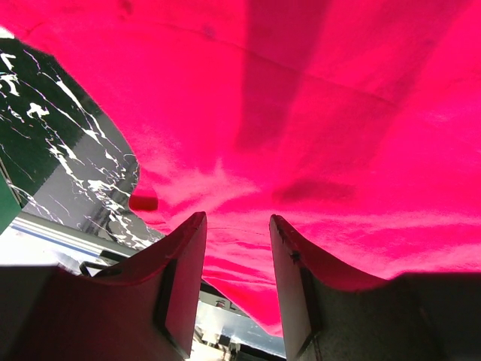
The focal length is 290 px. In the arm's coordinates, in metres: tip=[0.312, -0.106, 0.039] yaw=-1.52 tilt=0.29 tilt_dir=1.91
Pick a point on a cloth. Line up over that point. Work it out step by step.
Cloth: at (328, 114)
Where the gripper would land: (249, 188)
Gap right in the picture ~ 0.029 m
Gap up in the picture ~ 0.056 m
Picture right, in the arm's axes = (cos(yaw), sin(yaw)) = (cos(-1.52), sin(-1.52)) = (0.051, -0.999)
Picture up, in the arm's axes = (-sin(yaw), cos(yaw)) = (0.999, 0.051)
Move = gap right * picture right + gap up * picture up = 0.029 * (0.051, -0.999) + 0.056 * (0.999, 0.051) = (0.057, -0.026) m
Goal = tip + move = (0.312, -0.106) + (0.057, -0.026) = (0.369, -0.132) m
Distance to move = sqrt(0.057**2 + (-0.026)**2) = 0.063 m
Lined up before the move (within 0.02 m)? 0.063 >= 0.02, so no
